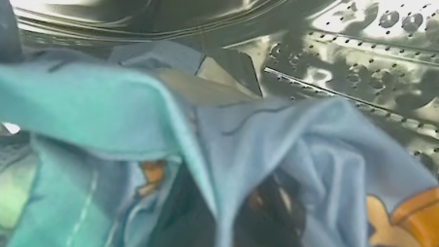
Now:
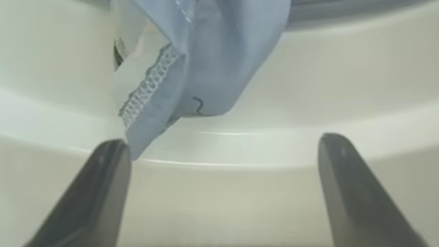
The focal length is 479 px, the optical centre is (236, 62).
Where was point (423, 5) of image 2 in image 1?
out of view
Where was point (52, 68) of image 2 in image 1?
out of view
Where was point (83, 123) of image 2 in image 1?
out of view
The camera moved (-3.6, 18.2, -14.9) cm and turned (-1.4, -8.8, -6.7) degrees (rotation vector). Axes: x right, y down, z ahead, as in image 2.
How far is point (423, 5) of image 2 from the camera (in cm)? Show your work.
Same point in image 1: out of view, so can't triangulate
Depth: about 19.7 cm
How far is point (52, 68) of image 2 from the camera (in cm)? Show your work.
Same point in image 1: out of view, so can't triangulate
Depth: about 22.3 cm
